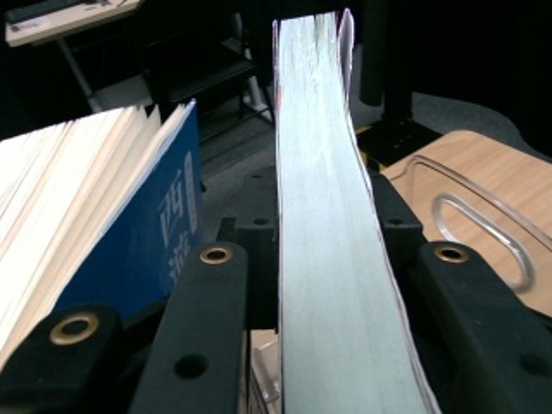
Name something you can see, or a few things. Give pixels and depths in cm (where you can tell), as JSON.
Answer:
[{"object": "blue book", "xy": [159, 233], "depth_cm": 14.1}, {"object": "pale-edged book", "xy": [328, 225]}]

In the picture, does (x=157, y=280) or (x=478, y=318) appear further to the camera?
(x=157, y=280)

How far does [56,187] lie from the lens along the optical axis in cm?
12.3

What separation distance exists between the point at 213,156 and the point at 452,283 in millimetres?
1845

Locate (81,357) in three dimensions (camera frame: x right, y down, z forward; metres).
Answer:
(-0.028, 0.022, 0.054)

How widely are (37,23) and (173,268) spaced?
4.571 ft

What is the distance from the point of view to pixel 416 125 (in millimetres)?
1504

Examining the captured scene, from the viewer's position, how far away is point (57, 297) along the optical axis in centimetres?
8.7

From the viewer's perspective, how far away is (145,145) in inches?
5.79

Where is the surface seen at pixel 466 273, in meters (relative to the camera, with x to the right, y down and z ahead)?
(0.036, 0.012, 0.069)

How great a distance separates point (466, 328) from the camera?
57 millimetres

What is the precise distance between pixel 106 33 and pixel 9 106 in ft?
2.068

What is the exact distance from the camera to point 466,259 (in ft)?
0.239

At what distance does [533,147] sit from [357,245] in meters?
1.349

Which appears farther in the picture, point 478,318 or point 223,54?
point 223,54

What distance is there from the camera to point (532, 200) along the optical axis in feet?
1.281

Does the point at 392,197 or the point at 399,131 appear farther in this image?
the point at 399,131

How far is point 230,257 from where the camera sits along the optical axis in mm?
75
